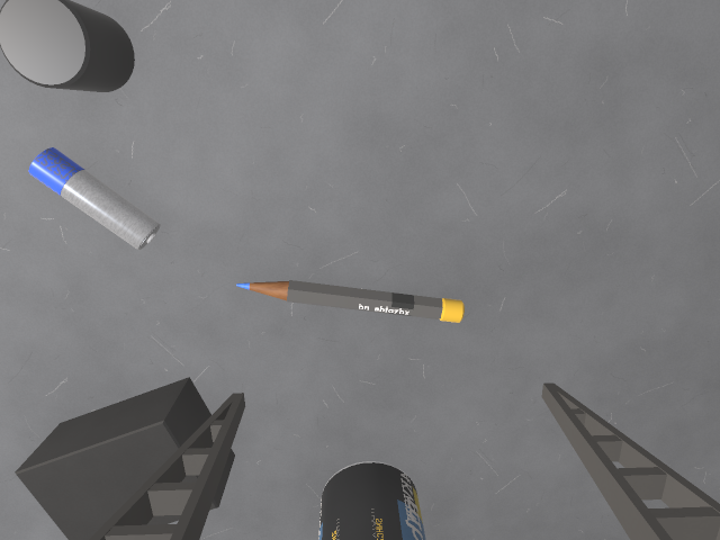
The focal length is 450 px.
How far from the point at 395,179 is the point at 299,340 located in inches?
3.52

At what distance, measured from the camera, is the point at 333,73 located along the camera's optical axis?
183mm

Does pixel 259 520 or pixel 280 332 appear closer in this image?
pixel 280 332

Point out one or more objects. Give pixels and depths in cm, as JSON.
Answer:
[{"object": "cylinder", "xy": [65, 45], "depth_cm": 14.6}, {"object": "pencil", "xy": [361, 299], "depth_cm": 20.5}, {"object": "box", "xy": [114, 457], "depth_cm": 19.8}, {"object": "battery", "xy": [93, 197], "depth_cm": 18.3}]

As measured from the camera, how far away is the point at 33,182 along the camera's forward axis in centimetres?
19.4

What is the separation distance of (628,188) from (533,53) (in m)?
0.073

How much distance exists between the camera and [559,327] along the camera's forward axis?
0.224 metres

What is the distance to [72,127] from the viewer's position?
0.187m

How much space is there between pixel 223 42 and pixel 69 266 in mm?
121

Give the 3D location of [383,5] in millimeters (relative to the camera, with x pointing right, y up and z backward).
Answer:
(9, 102, -176)

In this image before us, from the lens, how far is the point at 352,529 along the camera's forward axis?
20.5cm

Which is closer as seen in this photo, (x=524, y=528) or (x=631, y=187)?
(x=631, y=187)

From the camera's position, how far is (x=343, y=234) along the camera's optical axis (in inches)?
8.08

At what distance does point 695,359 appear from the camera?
0.762ft

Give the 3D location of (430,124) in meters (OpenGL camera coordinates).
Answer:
(0.029, 0.061, -0.191)

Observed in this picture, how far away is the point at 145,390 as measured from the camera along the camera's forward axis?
22.8cm

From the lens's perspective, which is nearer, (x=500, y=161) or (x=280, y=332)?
(x=500, y=161)

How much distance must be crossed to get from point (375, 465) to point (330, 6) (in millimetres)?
215
